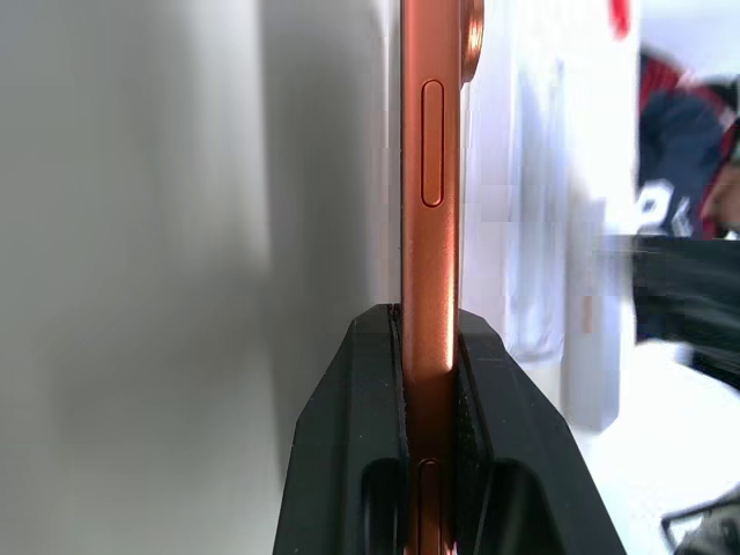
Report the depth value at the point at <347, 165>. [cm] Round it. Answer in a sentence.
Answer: The camera is 14 cm from the point at <347, 165>.
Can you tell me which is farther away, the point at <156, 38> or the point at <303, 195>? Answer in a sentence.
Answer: It would be the point at <303, 195>.
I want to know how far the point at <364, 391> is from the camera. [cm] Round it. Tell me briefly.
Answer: 7 cm.
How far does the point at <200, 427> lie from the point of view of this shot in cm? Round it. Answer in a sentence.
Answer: I'd estimate 10 cm.
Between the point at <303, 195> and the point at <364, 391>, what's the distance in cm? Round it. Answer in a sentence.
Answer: It comes to 7 cm.
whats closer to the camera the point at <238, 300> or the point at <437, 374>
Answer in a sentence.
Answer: The point at <437, 374> is the nearer one.
